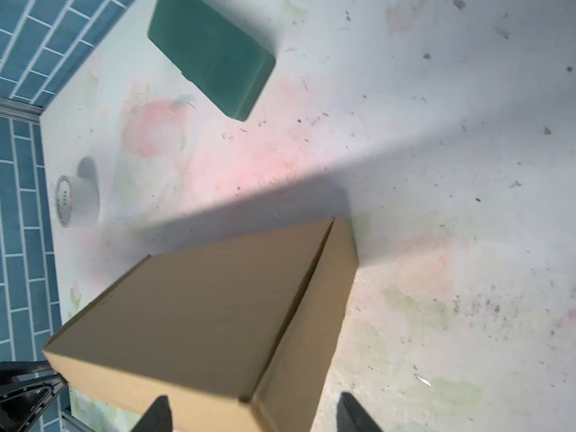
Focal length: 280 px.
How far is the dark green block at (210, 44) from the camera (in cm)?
29.6
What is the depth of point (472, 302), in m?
0.204
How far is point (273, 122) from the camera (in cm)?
29.6
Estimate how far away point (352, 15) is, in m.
0.242
